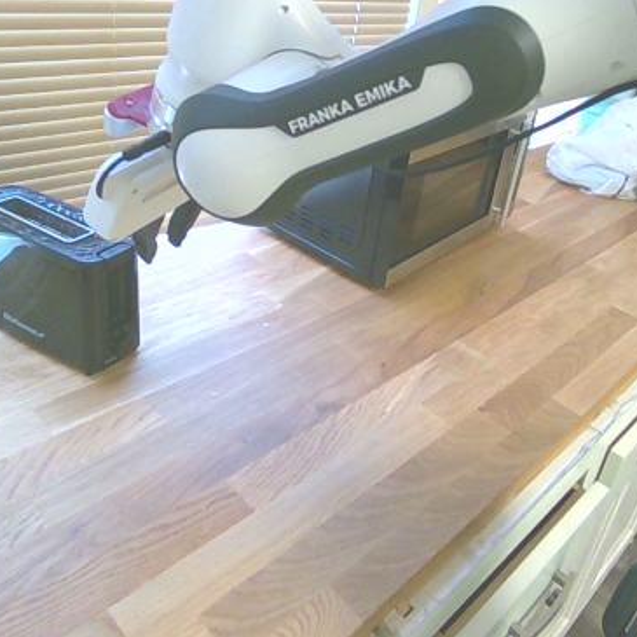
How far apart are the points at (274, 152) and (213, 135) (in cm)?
4.1
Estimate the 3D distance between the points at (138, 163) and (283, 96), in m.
0.21
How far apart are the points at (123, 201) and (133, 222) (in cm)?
4.2
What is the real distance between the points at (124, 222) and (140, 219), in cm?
2.1
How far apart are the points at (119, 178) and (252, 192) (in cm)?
16.8
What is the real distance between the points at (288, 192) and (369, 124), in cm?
7.5
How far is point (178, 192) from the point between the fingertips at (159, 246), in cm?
12.3
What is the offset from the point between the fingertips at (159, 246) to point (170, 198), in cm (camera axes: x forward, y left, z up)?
-10.8, -4.1, 4.8
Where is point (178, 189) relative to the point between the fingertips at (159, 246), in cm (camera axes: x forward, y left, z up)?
-10.6, -4.9, 5.6
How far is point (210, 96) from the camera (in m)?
0.44
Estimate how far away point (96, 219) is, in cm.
58.0
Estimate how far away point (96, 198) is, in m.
0.57
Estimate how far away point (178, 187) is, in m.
0.62
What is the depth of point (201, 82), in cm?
53.0
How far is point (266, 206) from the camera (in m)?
0.45
